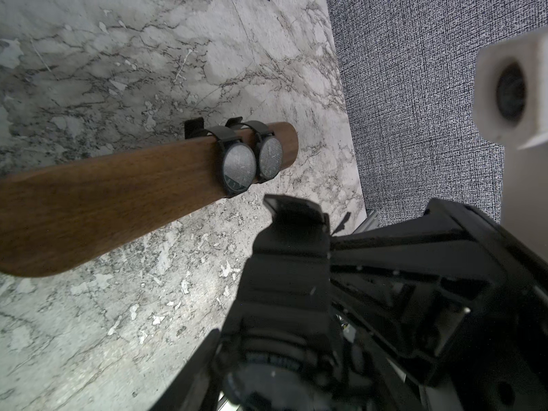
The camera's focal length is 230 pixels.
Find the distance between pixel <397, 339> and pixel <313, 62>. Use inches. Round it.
20
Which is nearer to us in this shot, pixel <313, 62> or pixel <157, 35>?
pixel <157, 35>
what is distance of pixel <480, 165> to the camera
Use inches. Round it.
21
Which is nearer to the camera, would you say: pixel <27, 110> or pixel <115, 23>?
pixel <27, 110>
